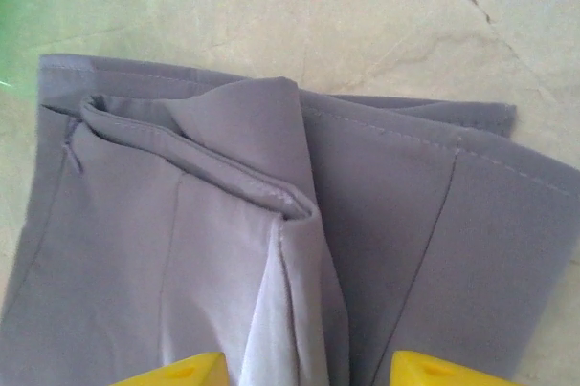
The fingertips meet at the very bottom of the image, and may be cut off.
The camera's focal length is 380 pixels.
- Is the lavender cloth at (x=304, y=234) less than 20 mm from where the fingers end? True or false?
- False
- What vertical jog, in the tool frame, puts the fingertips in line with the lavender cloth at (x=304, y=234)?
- Up 24 mm
